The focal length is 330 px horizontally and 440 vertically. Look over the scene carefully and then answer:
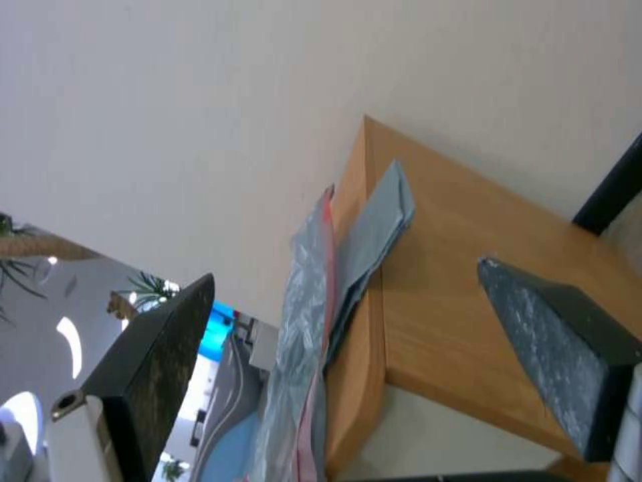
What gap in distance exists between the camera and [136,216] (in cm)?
63.3

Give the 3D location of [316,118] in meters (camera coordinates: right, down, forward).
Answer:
(-0.008, -0.146, 0.512)

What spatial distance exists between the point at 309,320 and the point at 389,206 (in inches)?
3.85

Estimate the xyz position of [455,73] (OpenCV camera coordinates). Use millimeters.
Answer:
(190, -180, 464)

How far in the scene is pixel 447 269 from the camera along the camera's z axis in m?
0.318

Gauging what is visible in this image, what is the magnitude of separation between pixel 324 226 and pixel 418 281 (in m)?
0.092

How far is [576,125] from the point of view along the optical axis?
1.583ft

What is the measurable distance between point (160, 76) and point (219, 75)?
93 millimetres

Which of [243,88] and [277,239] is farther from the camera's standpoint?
[277,239]

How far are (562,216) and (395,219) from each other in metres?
0.474

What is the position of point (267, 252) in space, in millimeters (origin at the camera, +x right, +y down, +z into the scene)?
(-107, 14, 644)

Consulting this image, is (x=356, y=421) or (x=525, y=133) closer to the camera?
(x=356, y=421)

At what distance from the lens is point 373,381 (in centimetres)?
21.6

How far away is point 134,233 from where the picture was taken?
2.151 feet

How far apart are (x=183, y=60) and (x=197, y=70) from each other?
0.072ft

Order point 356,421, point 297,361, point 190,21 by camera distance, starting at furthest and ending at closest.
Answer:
1. point 190,21
2. point 297,361
3. point 356,421

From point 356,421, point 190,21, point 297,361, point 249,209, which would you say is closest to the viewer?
point 356,421

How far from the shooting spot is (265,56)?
47.7cm

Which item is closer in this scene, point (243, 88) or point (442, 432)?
point (442, 432)

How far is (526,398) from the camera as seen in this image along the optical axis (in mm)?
250

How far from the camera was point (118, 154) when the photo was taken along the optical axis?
57.6 cm

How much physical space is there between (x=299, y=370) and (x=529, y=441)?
0.597 feet

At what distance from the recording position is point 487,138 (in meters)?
0.502
